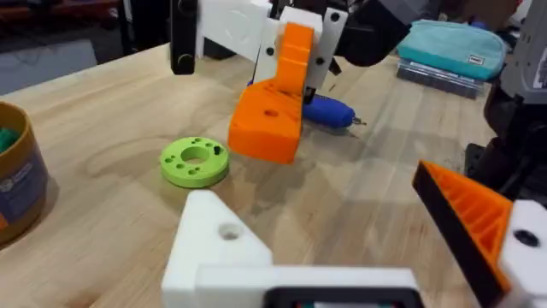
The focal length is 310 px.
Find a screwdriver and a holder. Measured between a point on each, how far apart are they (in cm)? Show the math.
Screwdriver: at (329, 111), depth ≈ 52.0 cm
Holder: at (224, 244), depth ≈ 12.7 cm
Difference in the image plane ≈ 16.1 cm
Depth difference = 52.0 - 12.7 = 39.3 cm
Total distance = √(difference in the image plane² + depth difference²) = √(16.1² + 39.3²) = 42.5 cm
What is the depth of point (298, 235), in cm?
35.2
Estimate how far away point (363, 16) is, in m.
0.348
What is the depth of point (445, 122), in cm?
60.9
